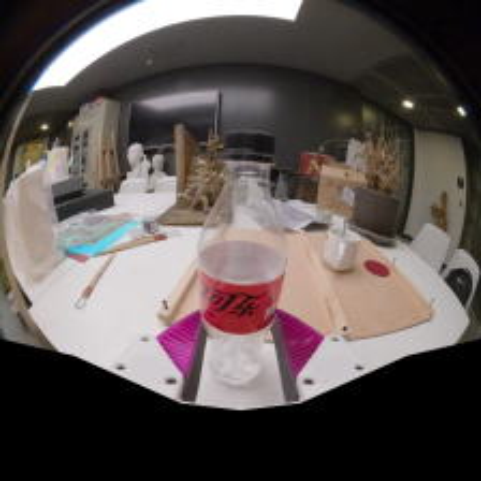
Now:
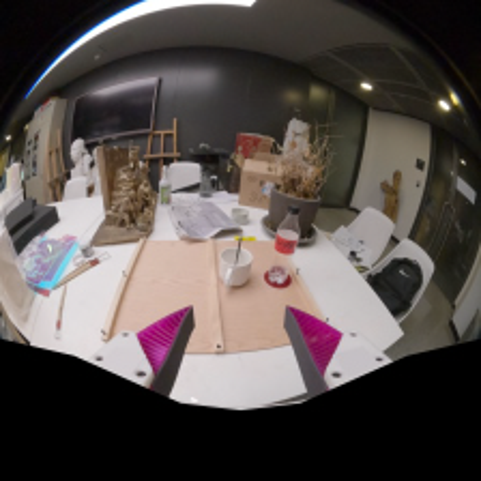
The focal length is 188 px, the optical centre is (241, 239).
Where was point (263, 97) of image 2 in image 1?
[321, 118]
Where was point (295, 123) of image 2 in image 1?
[354, 143]
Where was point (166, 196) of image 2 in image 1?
[243, 195]
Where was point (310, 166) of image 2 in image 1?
[388, 165]
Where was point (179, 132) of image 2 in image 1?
hidden
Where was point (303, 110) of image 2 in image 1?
[358, 132]
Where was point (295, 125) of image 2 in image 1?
[354, 145]
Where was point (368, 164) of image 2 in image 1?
[418, 188]
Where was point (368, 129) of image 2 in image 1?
[415, 151]
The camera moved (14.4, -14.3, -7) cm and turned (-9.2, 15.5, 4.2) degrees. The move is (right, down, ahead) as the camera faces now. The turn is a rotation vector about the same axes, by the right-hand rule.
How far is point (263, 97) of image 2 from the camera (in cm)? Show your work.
Same point in image 1: (321, 118)
Lens distortion: too large to triangulate
Depth by eye ~ 216.5 cm
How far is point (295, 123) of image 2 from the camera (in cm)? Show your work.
Same point in image 1: (354, 143)
Lens distortion: too large to triangulate
Depth by eye ~ 201.8 cm
